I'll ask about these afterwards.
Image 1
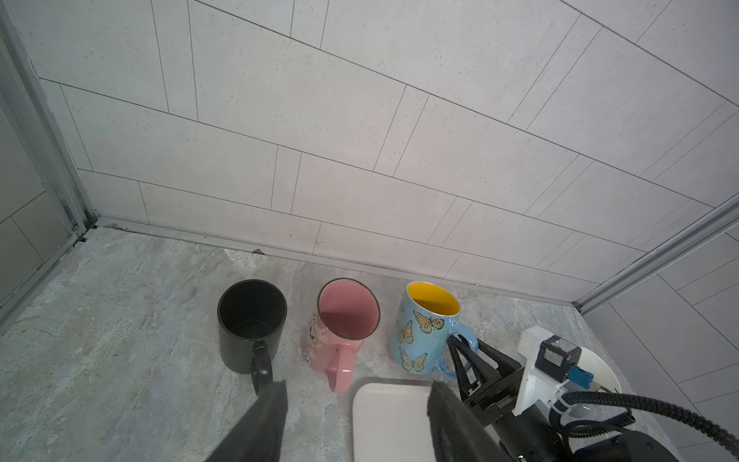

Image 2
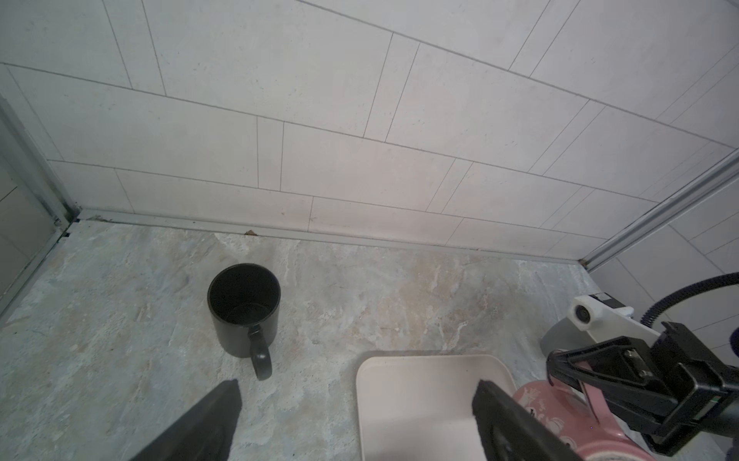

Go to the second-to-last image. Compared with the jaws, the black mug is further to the left in the image.
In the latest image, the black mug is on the left.
